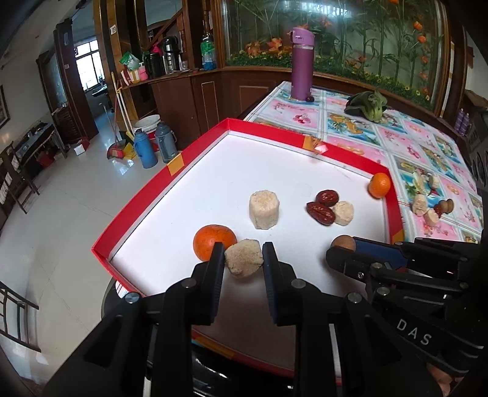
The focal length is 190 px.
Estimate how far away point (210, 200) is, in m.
0.19
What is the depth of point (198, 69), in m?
1.16
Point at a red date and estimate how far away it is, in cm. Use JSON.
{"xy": [321, 213], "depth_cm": 16.4}
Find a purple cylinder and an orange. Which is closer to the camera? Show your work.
Purple cylinder: pixel (299, 61), depth ≈ 37.8 cm
Orange: pixel (209, 234), depth ≈ 12.9 cm
Depths: 12.9 < 37.8
Answer: orange
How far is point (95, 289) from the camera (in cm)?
76.9
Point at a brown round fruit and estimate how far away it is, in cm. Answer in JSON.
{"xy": [346, 242], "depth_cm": 12.8}
